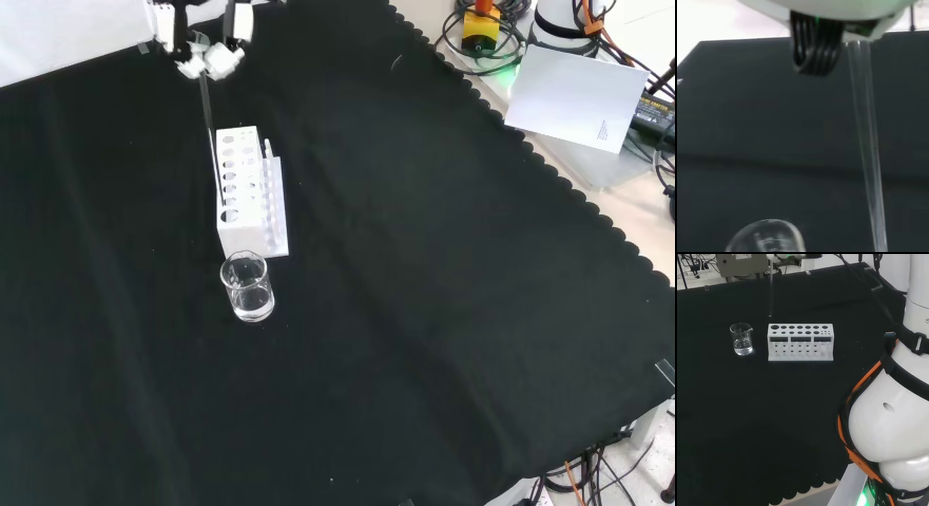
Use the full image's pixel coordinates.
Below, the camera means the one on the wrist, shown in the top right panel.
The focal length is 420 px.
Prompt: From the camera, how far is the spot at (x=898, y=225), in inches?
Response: ~18.4 inches

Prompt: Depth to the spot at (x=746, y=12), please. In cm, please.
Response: ~269.7 centimeters

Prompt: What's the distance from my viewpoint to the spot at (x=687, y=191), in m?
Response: ~0.575 meters

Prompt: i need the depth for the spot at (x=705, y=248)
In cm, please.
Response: ~49.6 centimeters

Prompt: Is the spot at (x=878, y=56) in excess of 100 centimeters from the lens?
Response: no

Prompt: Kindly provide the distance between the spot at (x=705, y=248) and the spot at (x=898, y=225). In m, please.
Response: ~0.222 meters

